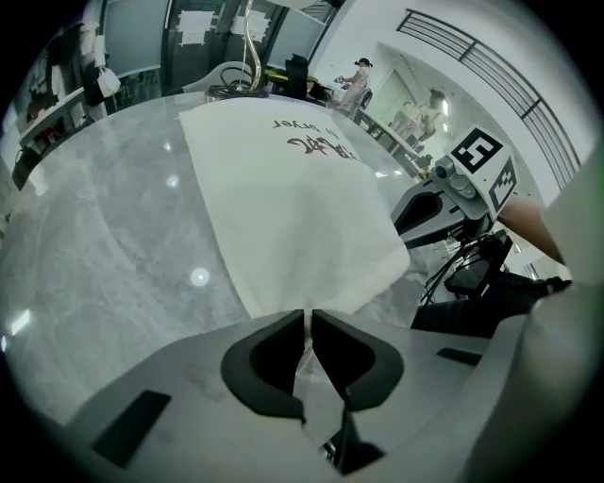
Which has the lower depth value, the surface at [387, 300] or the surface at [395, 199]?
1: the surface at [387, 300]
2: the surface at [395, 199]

1: the surface at [387, 300]

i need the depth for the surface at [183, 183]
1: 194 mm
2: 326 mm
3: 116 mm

3: 116 mm

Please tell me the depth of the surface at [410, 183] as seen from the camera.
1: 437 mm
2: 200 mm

1: 437 mm

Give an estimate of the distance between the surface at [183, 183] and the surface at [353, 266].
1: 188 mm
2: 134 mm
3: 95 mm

1: 188 mm

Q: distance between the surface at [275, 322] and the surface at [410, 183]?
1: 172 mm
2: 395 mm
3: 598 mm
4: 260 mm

3: 598 mm

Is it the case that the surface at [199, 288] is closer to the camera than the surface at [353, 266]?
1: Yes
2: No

1: Yes

